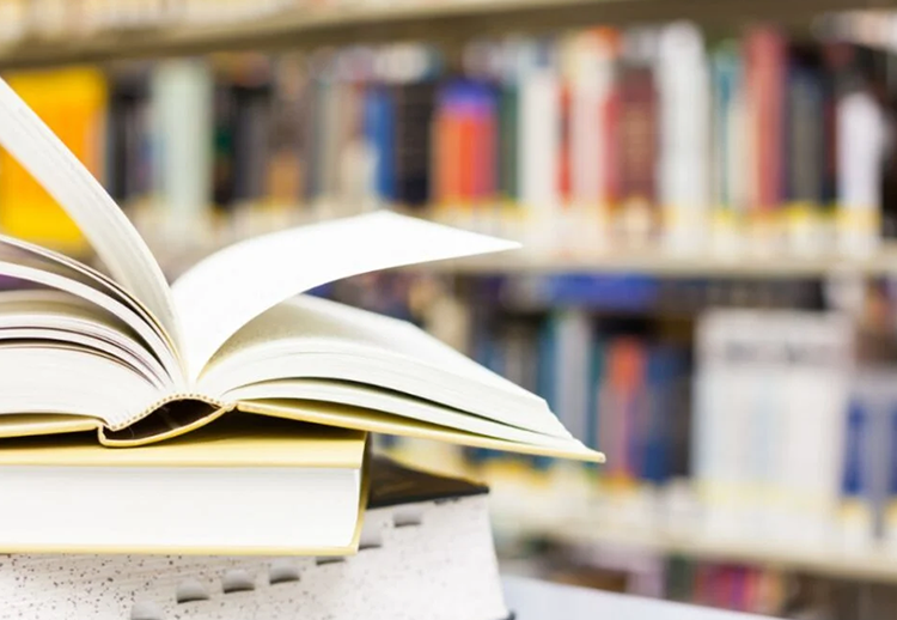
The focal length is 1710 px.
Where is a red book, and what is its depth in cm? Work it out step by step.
Pixel: (767, 113)
Edges: (764, 26), (769, 211)
Size in pixels = √((769 − 764)² + (211 − 26)²) = 185 px
Physical size ≈ 22.5 cm
Distance from the camera = focal length × physical size ÷ size in pixels = 1710 × 22.5 ÷ 185 = 208.0 cm
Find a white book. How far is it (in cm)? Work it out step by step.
Pixel: (683, 134)
Edges: (681, 22), (685, 249)
Size in pixels = √((685 − 681)² + (249 − 22)²) = 227 px
Physical size ≈ 28.3 cm
Distance from the camera = focal length × physical size ÷ size in pixels = 1710 × 28.3 ÷ 227 = 213.2 cm
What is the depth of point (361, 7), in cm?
232.9
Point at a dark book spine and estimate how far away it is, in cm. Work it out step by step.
Pixel: (638, 138)
Edges: (638, 65), (638, 206)
Size in pixels = 206 − 65 = 141 px
Physical size ≈ 17.8 cm
Distance from the camera = focal length × physical size ÷ size in pixels = 1710 × 17.8 ÷ 141 = 215.9 cm
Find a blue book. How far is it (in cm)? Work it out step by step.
Pixel: (658, 415)
Edges: (656, 484), (663, 347)
Size in pixels = √((663 − 656)² + (484 − 347)²) = 137 px
Physical size ≈ 17.3 cm
Distance from the camera = focal length × physical size ÷ size in pixels = 1710 × 17.3 ÷ 137 = 215.9 cm
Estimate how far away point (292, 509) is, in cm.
111.8
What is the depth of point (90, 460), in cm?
110.9
